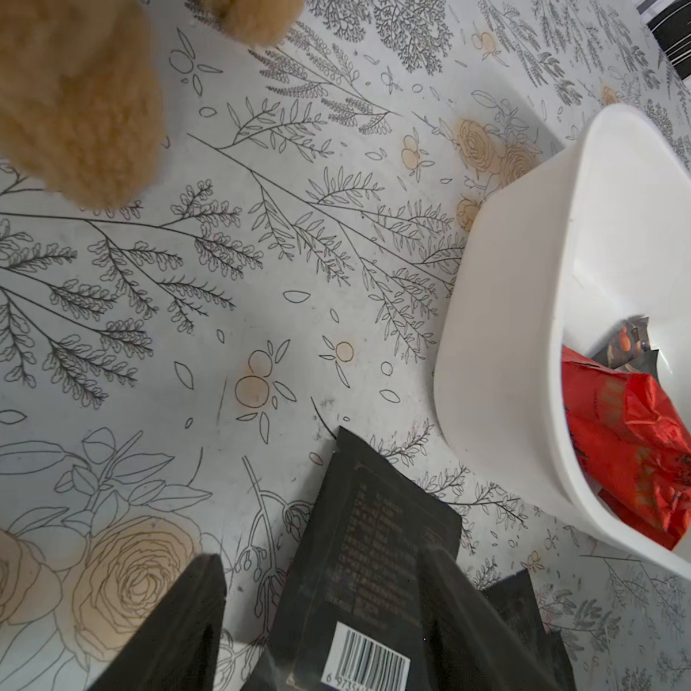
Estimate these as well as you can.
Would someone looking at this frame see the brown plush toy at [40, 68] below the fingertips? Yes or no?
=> No.
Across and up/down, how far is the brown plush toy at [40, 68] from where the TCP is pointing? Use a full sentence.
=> Getting the TCP in line with the brown plush toy at [40, 68] takes 0.053 m left and 0.099 m up.
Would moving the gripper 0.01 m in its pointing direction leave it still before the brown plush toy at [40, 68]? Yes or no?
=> Yes
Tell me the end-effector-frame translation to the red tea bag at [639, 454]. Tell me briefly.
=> Go 0.154 m right, 0.037 m down and 0.080 m forward.
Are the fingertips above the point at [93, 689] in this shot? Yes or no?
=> Yes.
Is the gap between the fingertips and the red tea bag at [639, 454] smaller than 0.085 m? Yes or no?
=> No
